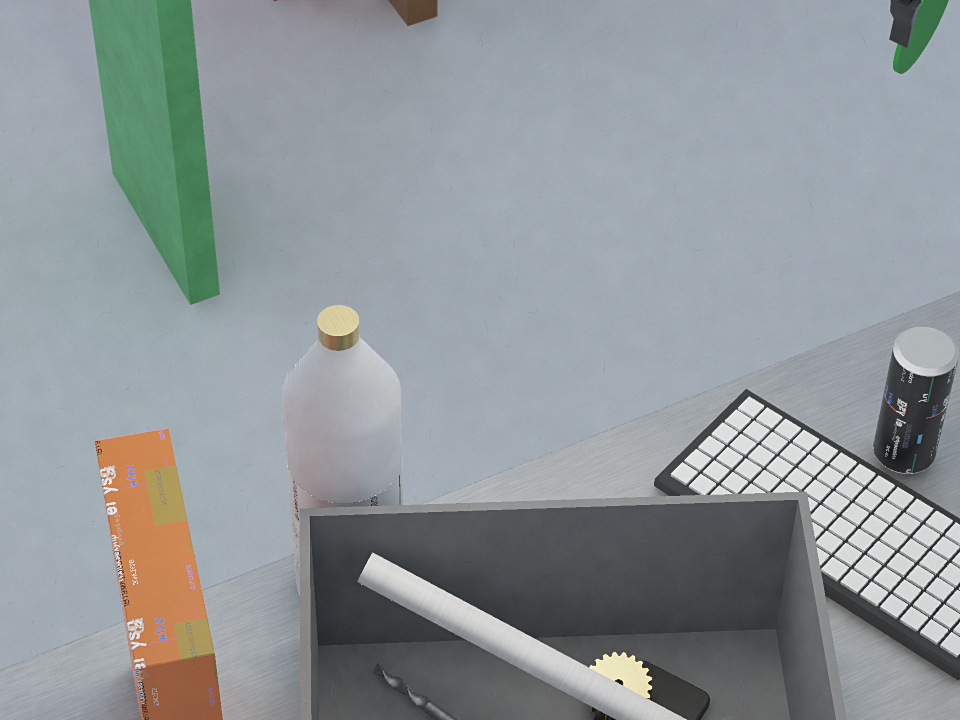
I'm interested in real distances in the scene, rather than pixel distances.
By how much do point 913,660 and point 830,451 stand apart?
206 mm

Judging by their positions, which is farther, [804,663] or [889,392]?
[889,392]

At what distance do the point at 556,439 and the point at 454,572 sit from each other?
1.217m

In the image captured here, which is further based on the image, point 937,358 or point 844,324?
point 844,324

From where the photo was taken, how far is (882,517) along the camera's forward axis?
2.049m

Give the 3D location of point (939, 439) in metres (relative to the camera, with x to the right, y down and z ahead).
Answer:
(0.385, 0.067, 2.089)

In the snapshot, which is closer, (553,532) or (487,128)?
(553,532)

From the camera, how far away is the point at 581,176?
11.261 ft

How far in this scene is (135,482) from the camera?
1.728 meters

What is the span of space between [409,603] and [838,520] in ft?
1.311

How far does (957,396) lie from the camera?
85.01 inches

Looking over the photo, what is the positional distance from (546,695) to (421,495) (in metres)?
1.125

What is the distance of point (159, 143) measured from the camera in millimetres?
3103

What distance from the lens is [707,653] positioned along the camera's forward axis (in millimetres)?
1975

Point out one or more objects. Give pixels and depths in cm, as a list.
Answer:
- box [158,579]: 167.3 cm

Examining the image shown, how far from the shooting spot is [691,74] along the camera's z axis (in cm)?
357.3

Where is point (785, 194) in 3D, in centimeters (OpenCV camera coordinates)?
(41.8, -22.6, 341.4)

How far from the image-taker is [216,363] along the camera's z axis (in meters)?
3.199
